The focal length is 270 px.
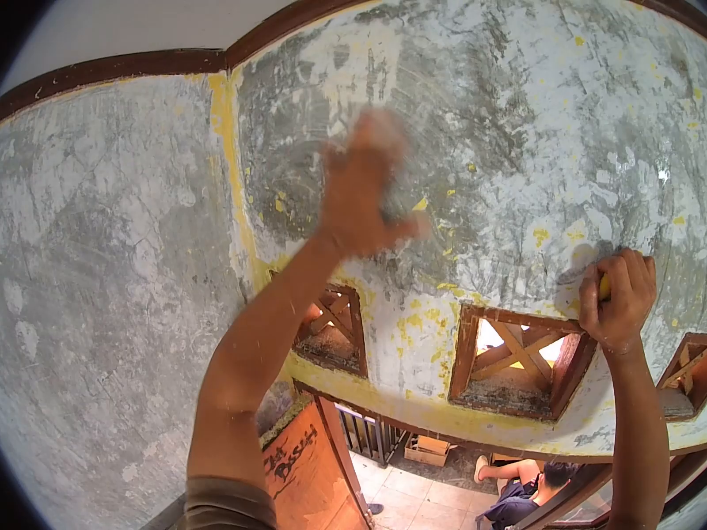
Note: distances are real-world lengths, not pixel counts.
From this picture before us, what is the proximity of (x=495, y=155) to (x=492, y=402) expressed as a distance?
373mm

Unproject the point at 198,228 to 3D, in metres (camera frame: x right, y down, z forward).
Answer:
(-0.273, -0.063, 0.419)

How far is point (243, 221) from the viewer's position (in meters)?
0.500

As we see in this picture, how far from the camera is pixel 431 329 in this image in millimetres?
363

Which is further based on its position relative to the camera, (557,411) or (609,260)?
(557,411)

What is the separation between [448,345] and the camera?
35.6 centimetres

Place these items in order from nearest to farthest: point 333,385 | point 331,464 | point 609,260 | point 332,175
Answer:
point 609,260, point 332,175, point 333,385, point 331,464

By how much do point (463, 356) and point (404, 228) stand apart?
20.4 cm

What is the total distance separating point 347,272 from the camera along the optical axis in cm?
40.7

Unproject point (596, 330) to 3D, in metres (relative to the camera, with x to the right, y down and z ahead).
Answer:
(0.241, 0.066, 0.184)

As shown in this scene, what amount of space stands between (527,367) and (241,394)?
40.2cm

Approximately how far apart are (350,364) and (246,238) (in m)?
0.323

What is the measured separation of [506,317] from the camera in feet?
0.974

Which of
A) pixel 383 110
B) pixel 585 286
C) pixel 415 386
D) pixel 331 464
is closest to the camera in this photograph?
pixel 585 286

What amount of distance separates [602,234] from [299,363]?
623mm

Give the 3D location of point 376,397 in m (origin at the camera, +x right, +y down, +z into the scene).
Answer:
(0.042, 0.264, 0.495)

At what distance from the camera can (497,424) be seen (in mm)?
361

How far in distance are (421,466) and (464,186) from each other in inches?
108.91

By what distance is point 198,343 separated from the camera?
43.4 cm

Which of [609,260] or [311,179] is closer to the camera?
[609,260]

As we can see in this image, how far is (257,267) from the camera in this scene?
0.536 meters

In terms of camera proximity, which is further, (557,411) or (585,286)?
(557,411)

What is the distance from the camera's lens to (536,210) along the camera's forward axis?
231 millimetres
